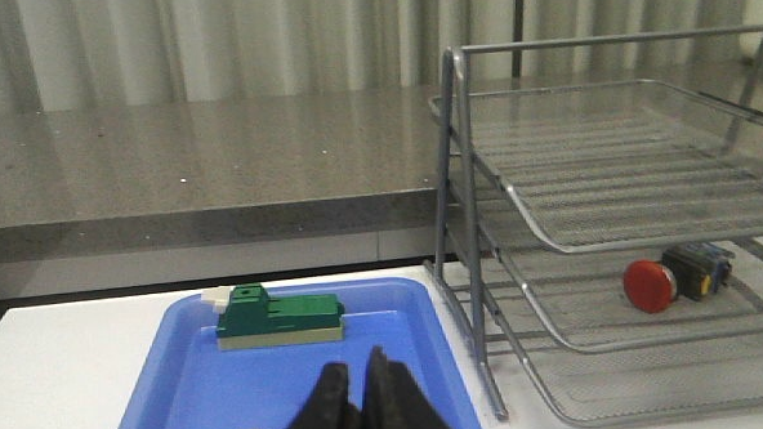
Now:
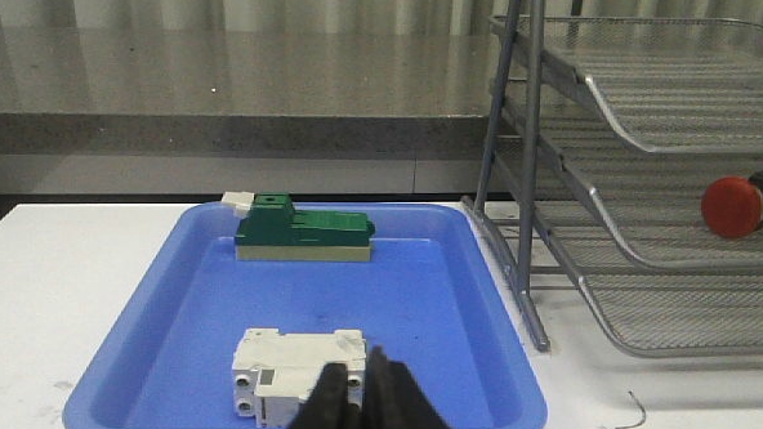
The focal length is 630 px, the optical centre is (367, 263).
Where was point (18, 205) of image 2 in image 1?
[9, 310]
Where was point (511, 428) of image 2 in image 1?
out of view
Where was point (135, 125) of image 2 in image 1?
[114, 227]
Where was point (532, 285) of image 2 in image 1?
[491, 351]
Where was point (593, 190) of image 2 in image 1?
[524, 285]
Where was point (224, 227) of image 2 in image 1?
[206, 319]
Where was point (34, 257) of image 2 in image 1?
[29, 366]
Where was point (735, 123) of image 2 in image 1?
[644, 210]
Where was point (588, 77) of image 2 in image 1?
[509, 187]
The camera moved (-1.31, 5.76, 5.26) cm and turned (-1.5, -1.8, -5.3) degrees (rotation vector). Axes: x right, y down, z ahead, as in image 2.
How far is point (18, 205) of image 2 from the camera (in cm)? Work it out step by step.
Match in image 1: (9, 310)
Lens distortion: small
Without the rotation = (9, 310) rotated by (1.5, 1.8, 5.3) degrees = (33, 261)
Parallax in y = 261 - 205 = 56 px
Pixels from centre = 261 - 263 = -2 px
Depth = (focal length * move down - pixels from centre * move ahead) / parallax = (630 * 5.76 - (-2) * 5.26) / 56 = (3628.8 - (-10.52)) / 56 = 3639.32 / 56 = 65.0 cm
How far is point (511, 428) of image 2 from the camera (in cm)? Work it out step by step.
Match in image 1: out of view, so can't triangulate
Depth: about 33.4 cm
